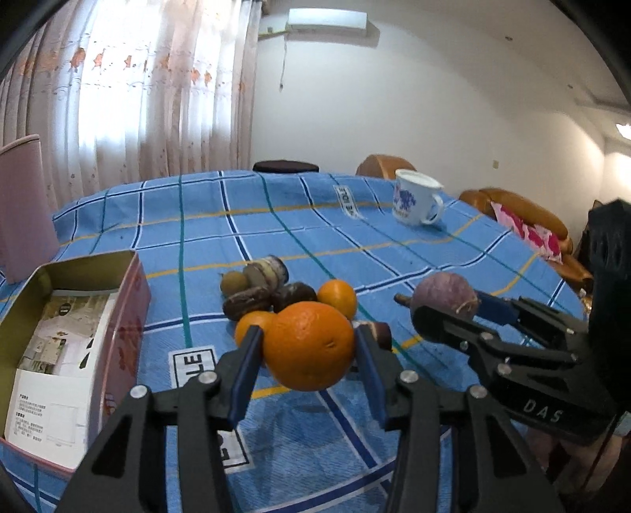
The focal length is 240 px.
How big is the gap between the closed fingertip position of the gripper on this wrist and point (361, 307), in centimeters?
10.5

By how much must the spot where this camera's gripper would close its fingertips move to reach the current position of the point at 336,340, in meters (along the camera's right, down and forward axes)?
(0.012, -0.004, -0.029)

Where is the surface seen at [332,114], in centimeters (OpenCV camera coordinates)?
(24.3, -158.3, 208.5)

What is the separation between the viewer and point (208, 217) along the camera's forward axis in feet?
1.192

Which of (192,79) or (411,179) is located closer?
(411,179)

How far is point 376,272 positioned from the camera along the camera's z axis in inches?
10.85

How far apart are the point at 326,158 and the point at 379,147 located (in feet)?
1.895

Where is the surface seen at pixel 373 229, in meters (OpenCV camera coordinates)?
(0.112, -0.070, 0.399)

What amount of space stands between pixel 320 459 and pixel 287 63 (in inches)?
111.41

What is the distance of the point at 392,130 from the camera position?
2077mm

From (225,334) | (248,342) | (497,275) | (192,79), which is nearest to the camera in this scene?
(248,342)

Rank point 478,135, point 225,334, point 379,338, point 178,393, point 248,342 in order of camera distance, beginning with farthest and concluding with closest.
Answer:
point 478,135
point 225,334
point 379,338
point 248,342
point 178,393

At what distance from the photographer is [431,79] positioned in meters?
1.689

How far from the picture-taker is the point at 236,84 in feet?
5.329

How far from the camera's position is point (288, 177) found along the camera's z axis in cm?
43.5

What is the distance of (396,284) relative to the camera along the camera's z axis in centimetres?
25.8

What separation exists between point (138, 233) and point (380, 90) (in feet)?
8.395

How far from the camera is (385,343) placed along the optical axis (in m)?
0.148

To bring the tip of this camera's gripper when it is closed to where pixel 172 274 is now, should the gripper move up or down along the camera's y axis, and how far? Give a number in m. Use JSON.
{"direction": "up", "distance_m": 0.030}

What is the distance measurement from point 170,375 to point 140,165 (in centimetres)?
137.9

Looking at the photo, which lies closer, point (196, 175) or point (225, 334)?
point (225, 334)

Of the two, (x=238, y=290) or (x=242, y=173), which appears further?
(x=242, y=173)

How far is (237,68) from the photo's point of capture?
1523 millimetres

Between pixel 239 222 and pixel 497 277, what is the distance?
419mm

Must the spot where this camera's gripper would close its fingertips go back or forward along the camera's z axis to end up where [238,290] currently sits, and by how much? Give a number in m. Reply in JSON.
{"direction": "forward", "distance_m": 0.077}

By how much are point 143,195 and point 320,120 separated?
2.314 metres

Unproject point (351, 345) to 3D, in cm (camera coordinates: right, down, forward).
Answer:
(1.9, 3.4, 10.5)
